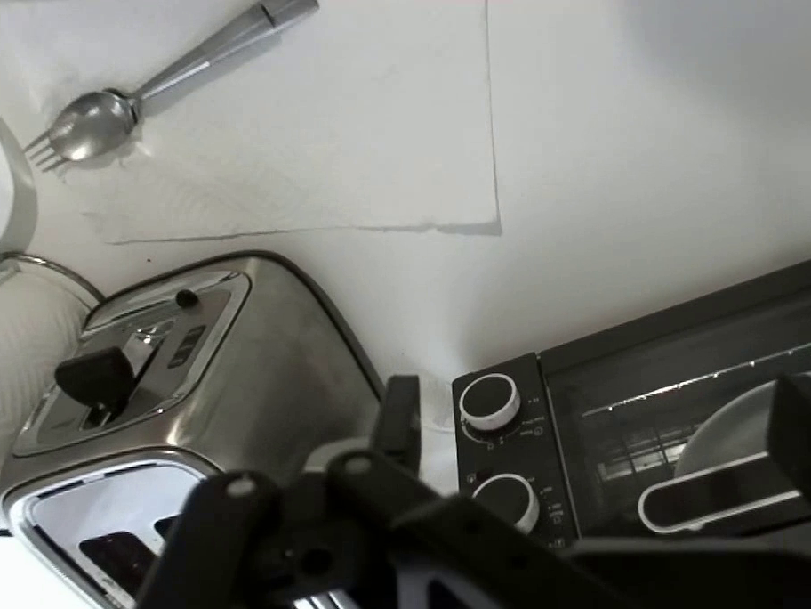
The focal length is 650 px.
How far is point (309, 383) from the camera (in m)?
0.415
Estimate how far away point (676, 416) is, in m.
0.440
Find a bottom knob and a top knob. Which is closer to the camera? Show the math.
Bottom knob: pixel (508, 499), depth ≈ 38.6 cm
Top knob: pixel (490, 401), depth ≈ 44.9 cm
Depths: 38.6 < 44.9
Closer: bottom knob
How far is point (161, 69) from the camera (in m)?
0.404
